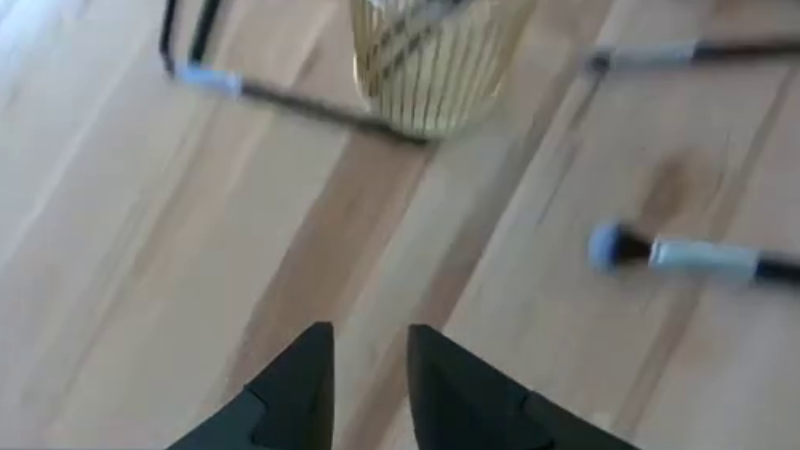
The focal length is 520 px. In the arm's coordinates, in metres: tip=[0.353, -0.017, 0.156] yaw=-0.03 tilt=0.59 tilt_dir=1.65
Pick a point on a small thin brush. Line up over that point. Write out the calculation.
Small thin brush: at (621, 249)
Spot straight below the gripper: (375, 370)
Error right in the picture ≈ 0.112 m
Error up in the picture ≈ 0.053 m
Picture right, in the arm's axes = (cos(yaw), sin(yaw)) = (cos(-0.03), sin(-0.03)) = (1.000, -0.030)
Picture up, in the arm's axes = (-sin(yaw), cos(yaw)) = (0.030, 1.000)
Move = error right * picture right + error up * picture up = 0.112 * (1.000, -0.030) + 0.053 * (0.030, 1.000) = (0.114, 0.050) m
Goal = tip + move = (0.353, -0.017) + (0.114, 0.050) = (0.467, 0.033) m
Distance to move = sqrt(0.114^2 + 0.050^2) = 0.124 m
Already lined up (within 0.02 m)? 0.124 >= 0.02, so no
